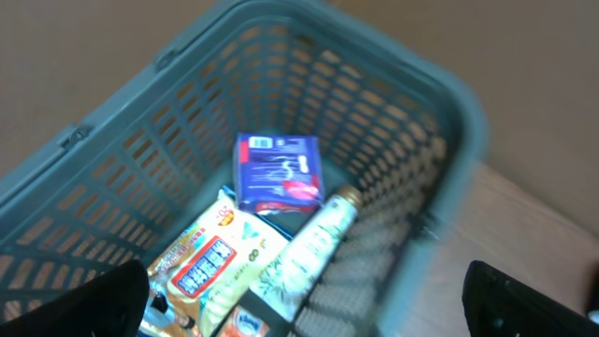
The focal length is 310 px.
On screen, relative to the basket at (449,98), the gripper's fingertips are lower.
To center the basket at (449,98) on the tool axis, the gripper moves 15.4 centimeters right and 0.0 centimeters up.
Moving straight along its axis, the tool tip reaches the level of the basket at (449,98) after 24.2 centimeters.
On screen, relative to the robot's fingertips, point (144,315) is lower.
